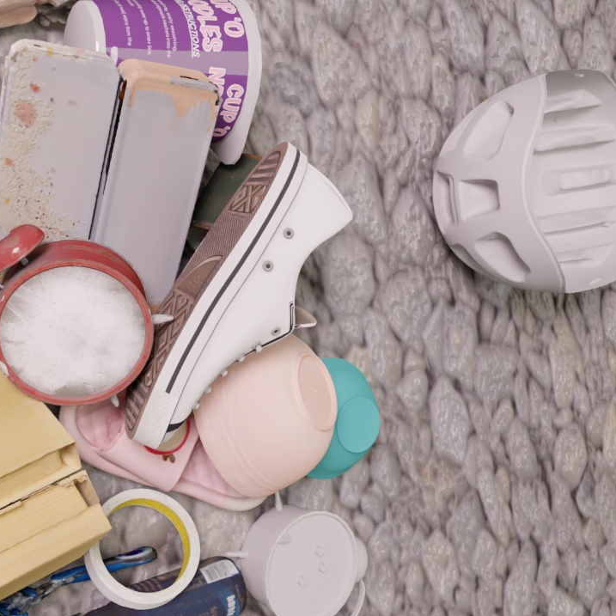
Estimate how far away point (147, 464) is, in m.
0.638
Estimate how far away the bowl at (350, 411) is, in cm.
76.7
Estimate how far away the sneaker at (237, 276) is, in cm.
59.5
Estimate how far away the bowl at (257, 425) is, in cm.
66.8
